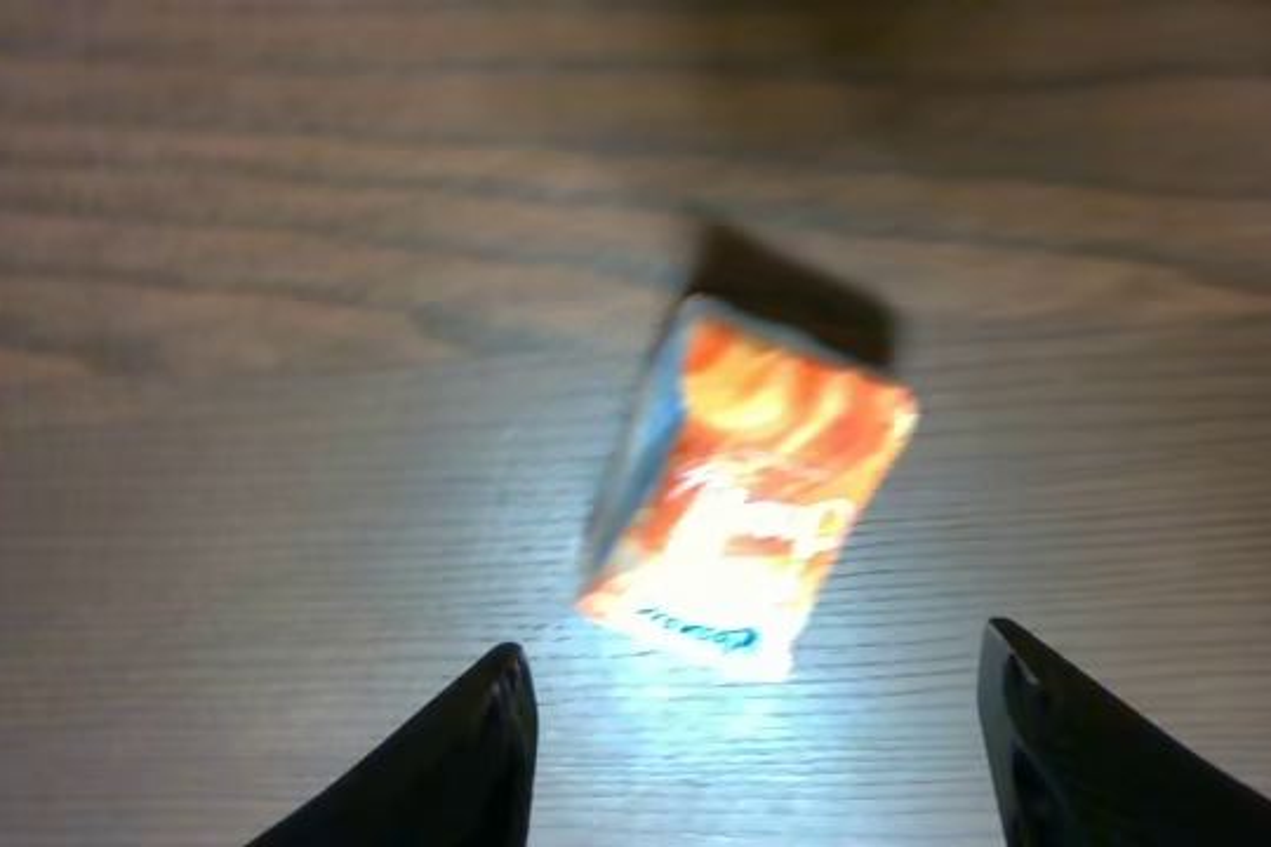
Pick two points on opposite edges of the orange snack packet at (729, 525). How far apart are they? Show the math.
Real span ≈ 7.1 cm
Edges: (678, 650), (807, 336)
Span in the image = √((807 - 678)² + (650 - 336)²) = 339 px
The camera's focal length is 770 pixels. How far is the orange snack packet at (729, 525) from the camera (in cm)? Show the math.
Depth = focal length · real span / span in the image = 770 · 7.1 / 339 = 16.1 cm
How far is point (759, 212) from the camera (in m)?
0.173
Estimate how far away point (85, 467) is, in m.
0.189
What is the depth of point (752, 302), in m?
0.178
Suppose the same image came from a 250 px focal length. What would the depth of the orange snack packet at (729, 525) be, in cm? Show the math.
Depth = focal length · real span / span in the image = 250 · 7.1 / 339 = 5.2 cm
